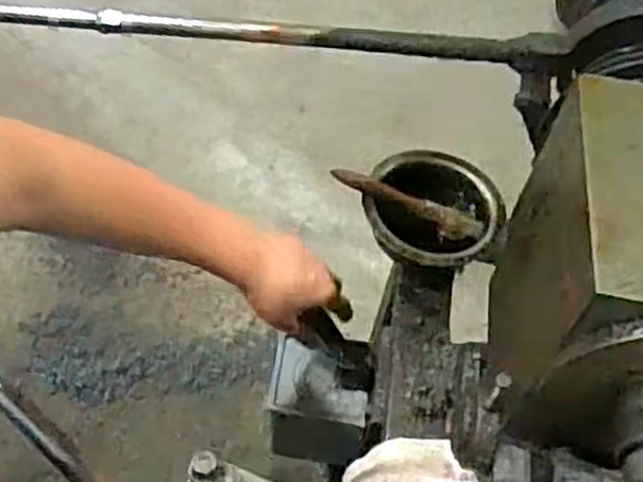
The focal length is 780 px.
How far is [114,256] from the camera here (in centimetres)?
162.1

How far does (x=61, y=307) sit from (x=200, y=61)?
0.782m

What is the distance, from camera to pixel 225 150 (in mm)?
1833

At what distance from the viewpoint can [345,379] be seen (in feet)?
2.495

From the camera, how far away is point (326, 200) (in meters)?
1.794

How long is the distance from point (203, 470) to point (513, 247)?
31.0 cm

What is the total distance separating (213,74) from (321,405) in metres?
1.402

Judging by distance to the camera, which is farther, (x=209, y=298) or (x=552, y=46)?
(x=209, y=298)

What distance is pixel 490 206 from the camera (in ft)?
2.533

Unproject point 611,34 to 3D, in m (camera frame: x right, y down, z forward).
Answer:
(0.221, -0.157, 0.609)

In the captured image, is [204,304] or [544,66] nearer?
[544,66]

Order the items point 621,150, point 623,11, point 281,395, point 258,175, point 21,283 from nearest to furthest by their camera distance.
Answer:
point 621,150
point 623,11
point 281,395
point 21,283
point 258,175

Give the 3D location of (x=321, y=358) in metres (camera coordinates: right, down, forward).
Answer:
(0.000, 0.113, 0.757)

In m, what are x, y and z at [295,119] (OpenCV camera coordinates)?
(-0.063, -0.301, 1.940)

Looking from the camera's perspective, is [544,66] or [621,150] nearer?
[621,150]

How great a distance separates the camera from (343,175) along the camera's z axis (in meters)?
0.745

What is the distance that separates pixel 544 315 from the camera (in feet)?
2.016

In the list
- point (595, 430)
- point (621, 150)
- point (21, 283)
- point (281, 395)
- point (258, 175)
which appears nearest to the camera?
point (621, 150)

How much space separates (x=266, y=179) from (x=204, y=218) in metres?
1.257

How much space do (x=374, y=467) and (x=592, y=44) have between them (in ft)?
1.250

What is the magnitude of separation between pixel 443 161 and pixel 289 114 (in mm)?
1201

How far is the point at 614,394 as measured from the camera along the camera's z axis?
1.481 ft

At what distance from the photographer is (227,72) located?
198.5 centimetres
